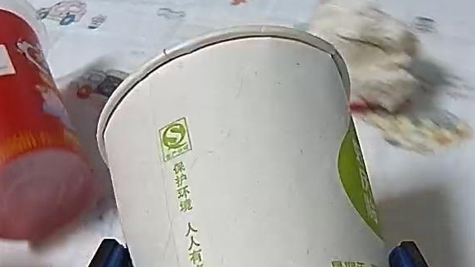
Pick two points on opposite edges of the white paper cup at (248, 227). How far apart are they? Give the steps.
True span ~ 5.6 cm
Edge pixels: (130, 257), (372, 196)
Apparent span = sqrt((372 - 130)**2 + (257 - 196)**2) = 250 px
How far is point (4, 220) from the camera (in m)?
0.196
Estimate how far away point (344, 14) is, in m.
0.215
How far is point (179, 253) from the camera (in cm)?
10.0
